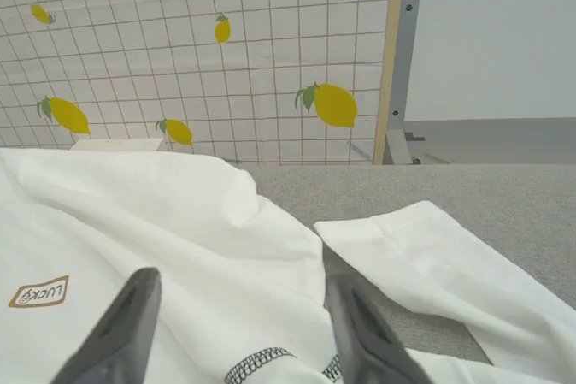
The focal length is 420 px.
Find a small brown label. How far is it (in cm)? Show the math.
Pixel: (44, 294)
Edges: (10, 302), (67, 288)
Size in the image = √((67 - 10)² + (302 - 288)²) = 59 px
True size ≈ 4.1 cm
Depth = focal length × true size / size in the image = 420 × 4.1 / 59 = 29.2 cm
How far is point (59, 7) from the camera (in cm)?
79.8
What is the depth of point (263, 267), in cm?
26.1
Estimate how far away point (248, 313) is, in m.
0.23
